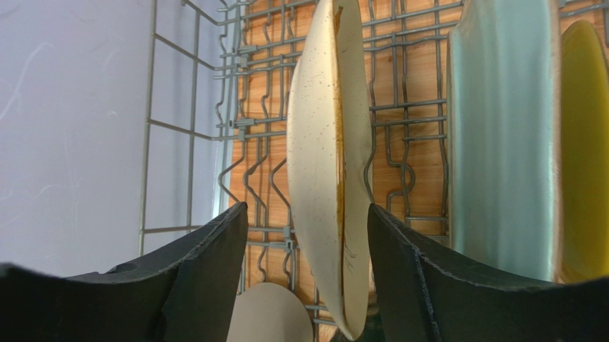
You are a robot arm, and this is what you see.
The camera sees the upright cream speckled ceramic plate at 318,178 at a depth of 11.9 cm.
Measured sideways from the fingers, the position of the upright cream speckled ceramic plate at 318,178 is 0.5 cm to the right.
